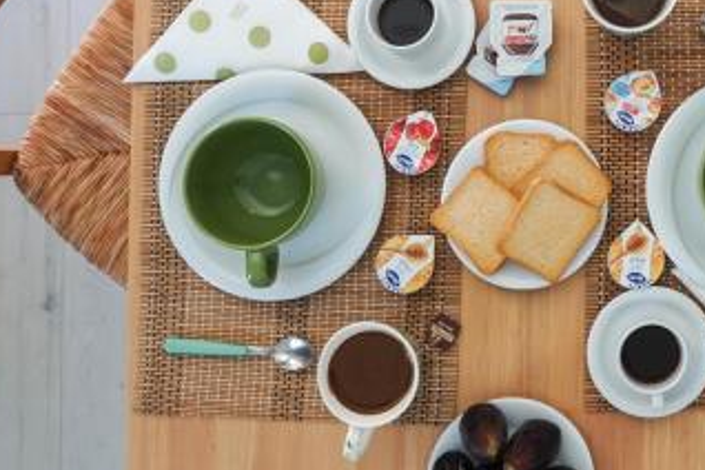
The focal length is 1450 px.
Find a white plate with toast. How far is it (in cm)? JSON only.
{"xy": [524, 205], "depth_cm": 137.1}
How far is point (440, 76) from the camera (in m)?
1.394
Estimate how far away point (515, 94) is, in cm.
140.5
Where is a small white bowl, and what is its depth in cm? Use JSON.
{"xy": [566, 457], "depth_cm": 138.5}
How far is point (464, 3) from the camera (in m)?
1.399
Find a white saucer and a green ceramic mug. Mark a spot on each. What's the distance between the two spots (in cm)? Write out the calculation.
White saucer: at (335, 182), depth ≈ 139.5 cm
Green ceramic mug: at (251, 189), depth ≈ 137.9 cm
Difference across the image ≈ 8.0 cm
Depth difference = 139.5 - 137.9 = 1.6 cm
Total distance = √(difference across the image² + depth difference²) = √(8.0² + 1.6²) = 8.2 cm
